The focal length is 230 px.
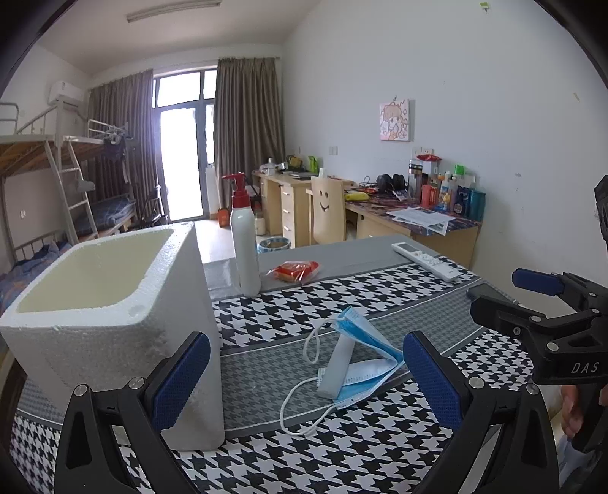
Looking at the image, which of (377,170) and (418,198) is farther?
(377,170)

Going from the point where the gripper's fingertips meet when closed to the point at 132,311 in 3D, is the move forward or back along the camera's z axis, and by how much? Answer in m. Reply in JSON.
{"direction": "back", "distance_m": 0.043}

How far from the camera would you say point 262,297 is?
37.3 cm

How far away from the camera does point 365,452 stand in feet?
0.490

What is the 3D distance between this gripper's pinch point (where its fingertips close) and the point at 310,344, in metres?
0.163

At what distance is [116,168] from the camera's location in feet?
7.804

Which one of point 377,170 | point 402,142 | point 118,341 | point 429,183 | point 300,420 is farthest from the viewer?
point 377,170

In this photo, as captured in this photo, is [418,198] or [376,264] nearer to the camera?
[376,264]

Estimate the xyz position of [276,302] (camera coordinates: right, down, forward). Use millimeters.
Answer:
(-45, 59, 360)

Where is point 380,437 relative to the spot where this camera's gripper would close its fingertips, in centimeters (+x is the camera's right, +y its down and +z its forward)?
(6.8, 12.2, 3.1)

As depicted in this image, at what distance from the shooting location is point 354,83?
1461mm

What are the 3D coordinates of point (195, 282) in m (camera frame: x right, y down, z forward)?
(-0.099, 0.016, 0.194)

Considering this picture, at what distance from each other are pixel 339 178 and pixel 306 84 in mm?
1436

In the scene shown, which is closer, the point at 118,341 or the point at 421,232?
the point at 118,341

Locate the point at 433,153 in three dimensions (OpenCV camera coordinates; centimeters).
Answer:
(71.2, -61.9, 105.5)

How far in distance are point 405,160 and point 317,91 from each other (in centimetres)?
152.9

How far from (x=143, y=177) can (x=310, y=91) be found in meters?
2.548

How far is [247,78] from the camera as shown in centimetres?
264.4

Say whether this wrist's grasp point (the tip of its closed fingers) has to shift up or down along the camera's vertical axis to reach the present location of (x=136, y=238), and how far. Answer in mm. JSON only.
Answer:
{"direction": "up", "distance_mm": 62}

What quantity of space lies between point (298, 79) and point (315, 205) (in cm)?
233.3

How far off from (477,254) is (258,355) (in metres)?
1.160

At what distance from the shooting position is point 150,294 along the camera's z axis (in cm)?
10.1

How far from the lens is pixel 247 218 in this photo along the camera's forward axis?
324 millimetres

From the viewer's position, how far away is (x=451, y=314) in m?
0.314

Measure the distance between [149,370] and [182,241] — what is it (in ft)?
0.346

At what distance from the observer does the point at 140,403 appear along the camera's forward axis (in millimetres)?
52

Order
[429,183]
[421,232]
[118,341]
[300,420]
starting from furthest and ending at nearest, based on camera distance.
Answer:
1. [429,183]
2. [421,232]
3. [300,420]
4. [118,341]
